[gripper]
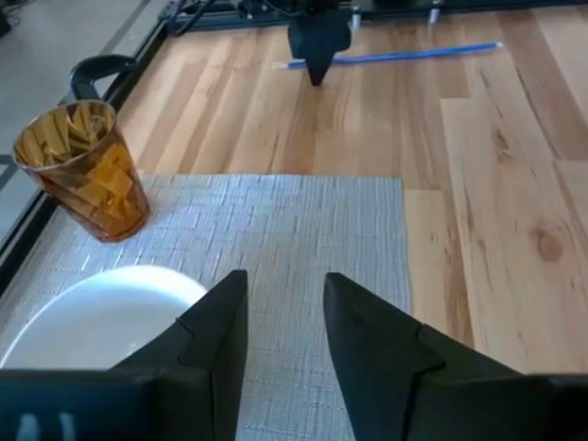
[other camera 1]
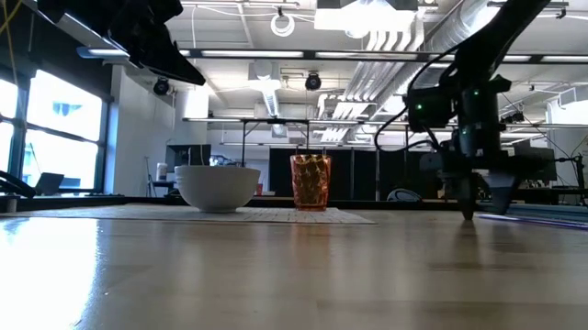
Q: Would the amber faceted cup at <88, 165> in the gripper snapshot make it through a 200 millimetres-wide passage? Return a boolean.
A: True
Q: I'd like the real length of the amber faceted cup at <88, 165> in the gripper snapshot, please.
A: 130 millimetres
